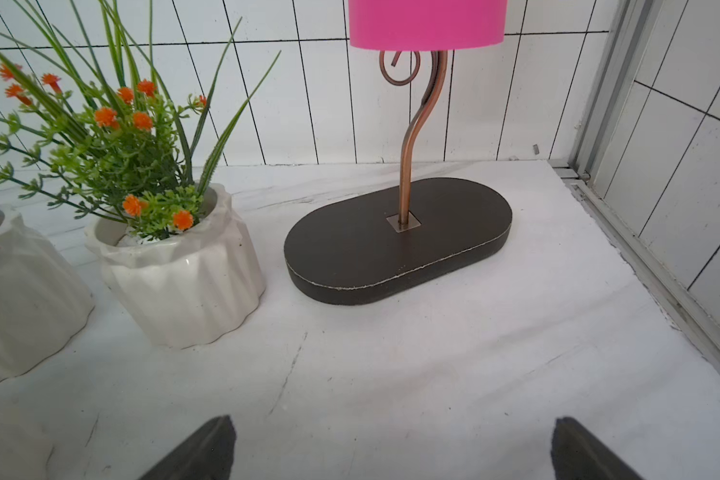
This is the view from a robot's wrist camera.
Input: Determine, in the wrist camera frame, whether the TCP must shift up or down to point straight at the potted gypsophila seen at 123,152. Use a full sentence.
Output: To face the potted gypsophila seen at 123,152 head-on, the arm should shift in its camera frame up.
Input: To get my fingers lined up with the potted gypsophila seen at 123,152, which way and how far do I move sideways, in inches? Use a full sentence.
Output: Seen from the wrist camera, the potted gypsophila seen at 123,152 is offset from the fingertips by 4.9 inches to the left.
Input: Let me know the depth of the potted gypsophila seen at 123,152. Answer in inches. Use a full sentence.
Output: From the lens, the potted gypsophila seen at 123,152 is about 5.8 inches away.
Input: How far sideways must you move the gripper to be aligned with the pot seen at 30,303, in inches? Use a full sentence.
Output: In the left-right direction, the pot seen at 30,303 is displaced from the claw by 9.3 inches to the left.
